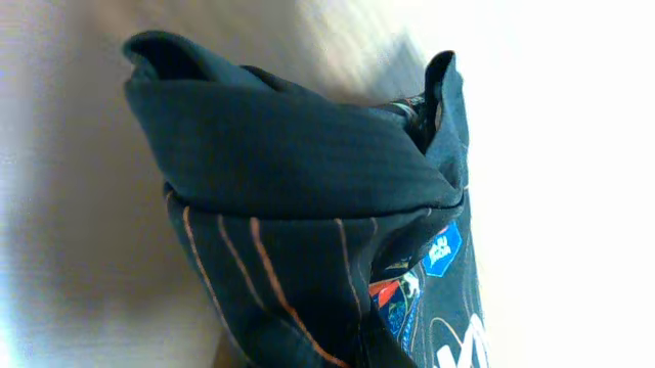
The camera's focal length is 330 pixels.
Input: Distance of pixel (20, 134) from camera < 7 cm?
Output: no
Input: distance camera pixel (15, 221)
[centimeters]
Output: 8.9 cm
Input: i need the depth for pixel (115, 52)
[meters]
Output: 0.101 m
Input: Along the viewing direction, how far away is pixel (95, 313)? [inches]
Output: 4.0 in
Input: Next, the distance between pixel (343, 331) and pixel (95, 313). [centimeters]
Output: 7.8 cm
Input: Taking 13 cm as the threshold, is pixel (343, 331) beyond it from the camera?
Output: no
